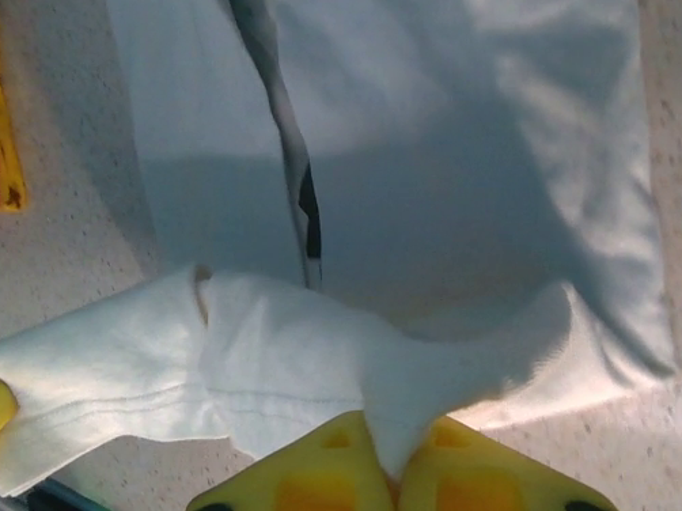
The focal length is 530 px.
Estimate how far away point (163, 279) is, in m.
0.202
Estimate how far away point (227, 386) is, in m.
0.182
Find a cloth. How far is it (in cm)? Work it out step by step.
Location: (246, 358)
Endpoints: (8, 385), (604, 356)
Size in pixels = √((604 - 8)² + (385 - 356)²) = 597 px
Real size ≈ 22.2 cm
Distance from the camera = focal length × real size / size in pixels = 530 × 22.2 / 597 = 19.7 cm
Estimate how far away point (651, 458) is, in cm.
19.1
